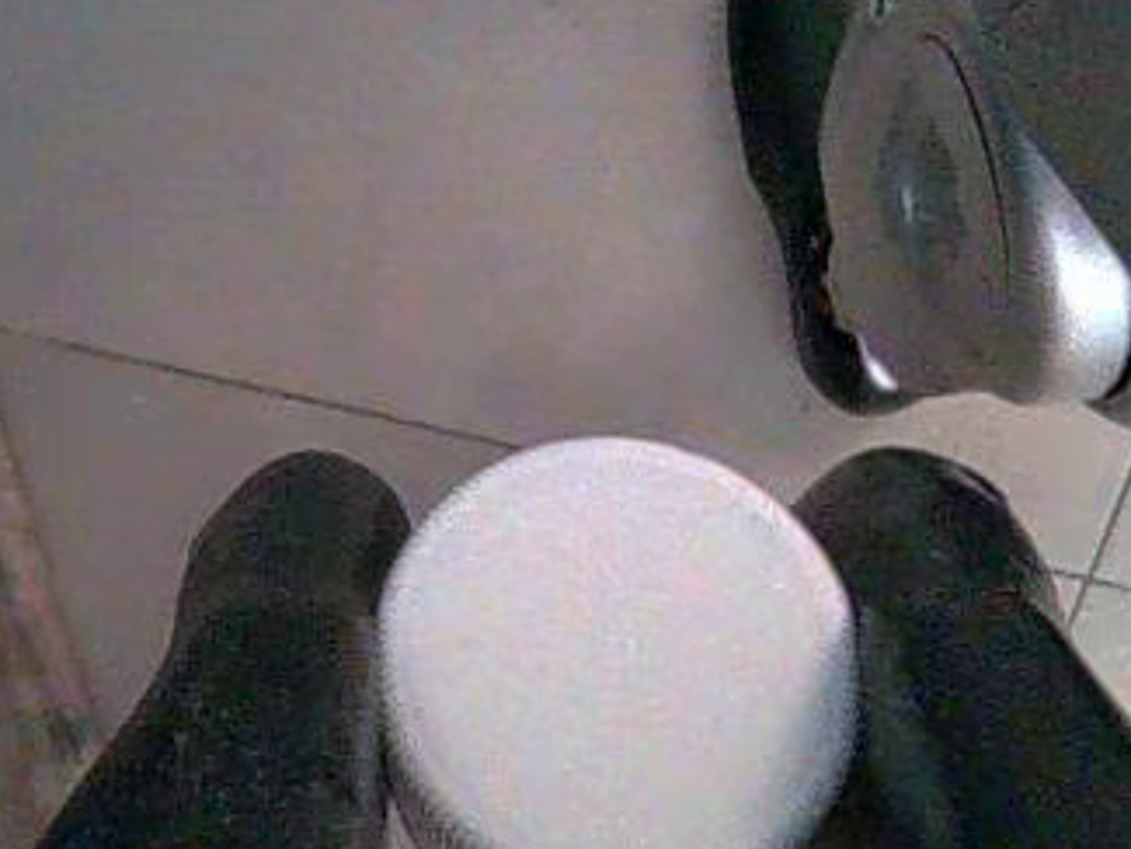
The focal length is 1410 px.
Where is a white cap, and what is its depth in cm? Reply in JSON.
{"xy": [614, 624], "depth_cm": 8.1}
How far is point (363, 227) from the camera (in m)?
0.589
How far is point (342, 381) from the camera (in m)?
0.616
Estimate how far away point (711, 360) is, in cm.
59.1
